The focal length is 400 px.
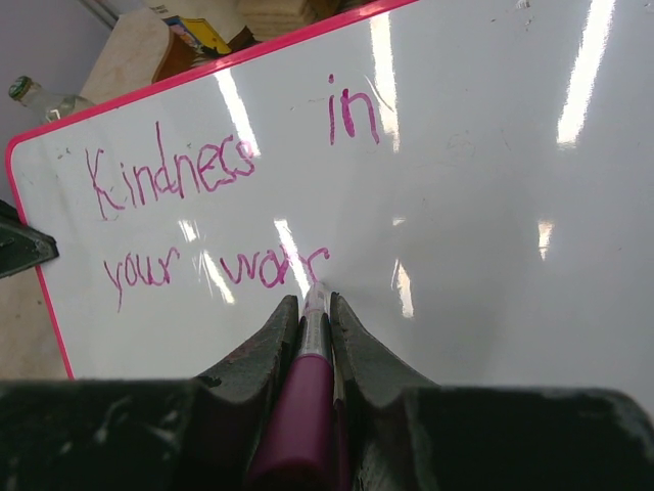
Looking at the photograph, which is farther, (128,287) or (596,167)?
(128,287)

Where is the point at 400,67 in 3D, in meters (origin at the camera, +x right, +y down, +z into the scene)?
(0.033, -0.082, 0.179)

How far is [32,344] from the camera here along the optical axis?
1.696 ft

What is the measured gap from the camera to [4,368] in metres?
0.524

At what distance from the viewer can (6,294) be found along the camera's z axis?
58.9cm

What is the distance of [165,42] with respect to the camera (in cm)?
66.2

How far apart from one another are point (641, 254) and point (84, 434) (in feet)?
0.618

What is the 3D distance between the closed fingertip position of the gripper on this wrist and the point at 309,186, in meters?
0.081

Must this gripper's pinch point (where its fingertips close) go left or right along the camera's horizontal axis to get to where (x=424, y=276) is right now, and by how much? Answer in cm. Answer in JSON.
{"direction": "right", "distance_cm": 5.1}

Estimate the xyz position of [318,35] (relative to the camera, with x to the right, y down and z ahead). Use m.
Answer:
(-0.004, -0.102, 0.191)

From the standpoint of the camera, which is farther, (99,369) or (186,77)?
(99,369)

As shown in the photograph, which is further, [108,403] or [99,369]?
[99,369]

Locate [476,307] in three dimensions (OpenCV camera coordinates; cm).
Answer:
(6.9, 2.7, 18.5)

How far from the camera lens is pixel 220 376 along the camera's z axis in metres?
0.078

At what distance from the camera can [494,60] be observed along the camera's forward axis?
0.163 meters

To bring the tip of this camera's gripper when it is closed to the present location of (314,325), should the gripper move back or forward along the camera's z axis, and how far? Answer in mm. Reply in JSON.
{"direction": "back", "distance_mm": 26}

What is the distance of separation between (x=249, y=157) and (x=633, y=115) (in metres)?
0.173

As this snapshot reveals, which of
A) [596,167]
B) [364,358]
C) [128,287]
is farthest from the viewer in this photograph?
[128,287]

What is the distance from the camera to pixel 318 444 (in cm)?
6.6

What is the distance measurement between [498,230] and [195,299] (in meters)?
0.186

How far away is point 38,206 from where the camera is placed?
1.016ft

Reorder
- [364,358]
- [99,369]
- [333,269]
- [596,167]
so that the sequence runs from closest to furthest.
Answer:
[364,358] < [596,167] < [333,269] < [99,369]

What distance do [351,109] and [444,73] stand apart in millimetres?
45

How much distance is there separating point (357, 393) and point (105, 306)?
29.0cm

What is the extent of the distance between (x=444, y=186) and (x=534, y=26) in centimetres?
7.0

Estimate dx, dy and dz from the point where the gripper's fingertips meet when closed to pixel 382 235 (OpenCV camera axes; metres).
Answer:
(0.031, -0.027, 0.049)

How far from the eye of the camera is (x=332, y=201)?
0.676 ft
